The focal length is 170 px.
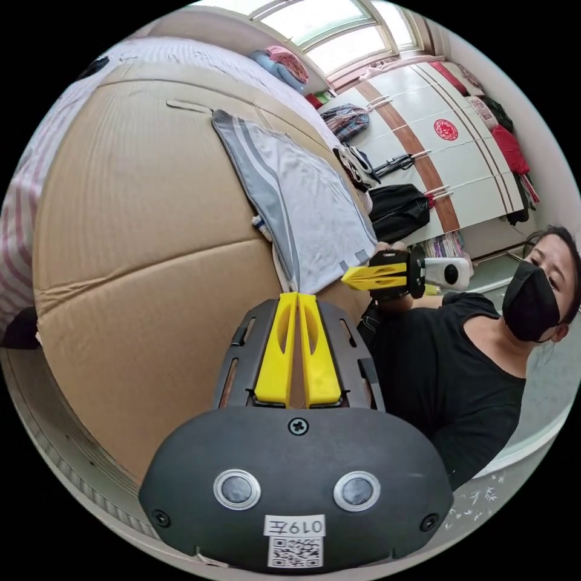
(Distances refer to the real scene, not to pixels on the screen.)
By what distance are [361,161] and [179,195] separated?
51.63 inches

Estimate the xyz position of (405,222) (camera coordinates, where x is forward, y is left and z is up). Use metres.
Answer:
(1.904, -1.520, 0.990)

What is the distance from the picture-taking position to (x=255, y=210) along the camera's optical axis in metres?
0.28

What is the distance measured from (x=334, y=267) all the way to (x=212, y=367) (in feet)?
1.16

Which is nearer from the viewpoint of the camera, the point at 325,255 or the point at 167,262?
the point at 167,262

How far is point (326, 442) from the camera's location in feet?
0.14

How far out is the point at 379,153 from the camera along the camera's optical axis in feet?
5.94

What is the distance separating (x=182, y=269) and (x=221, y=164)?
0.715 feet

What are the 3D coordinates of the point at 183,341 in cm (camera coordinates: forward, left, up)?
(15.7, 11.9, -5.0)

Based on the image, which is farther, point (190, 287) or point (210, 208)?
point (210, 208)

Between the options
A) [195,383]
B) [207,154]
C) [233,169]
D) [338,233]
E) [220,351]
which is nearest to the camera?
[195,383]

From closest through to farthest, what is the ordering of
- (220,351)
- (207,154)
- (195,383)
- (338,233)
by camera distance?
(195,383) → (220,351) → (207,154) → (338,233)

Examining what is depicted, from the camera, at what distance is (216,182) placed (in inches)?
8.90

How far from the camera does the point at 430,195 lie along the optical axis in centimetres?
166.2

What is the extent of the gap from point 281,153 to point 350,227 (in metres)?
0.37

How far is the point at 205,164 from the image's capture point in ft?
0.70

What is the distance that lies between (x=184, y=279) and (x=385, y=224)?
2524mm

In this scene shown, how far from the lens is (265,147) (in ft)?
1.08

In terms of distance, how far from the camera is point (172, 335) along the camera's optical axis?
0.15 metres

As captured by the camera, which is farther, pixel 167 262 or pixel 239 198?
pixel 239 198

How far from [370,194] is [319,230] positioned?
2.29 m

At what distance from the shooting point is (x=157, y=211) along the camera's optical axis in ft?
0.51

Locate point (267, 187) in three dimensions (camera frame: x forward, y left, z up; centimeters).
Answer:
(29.5, 5.3, 21.3)
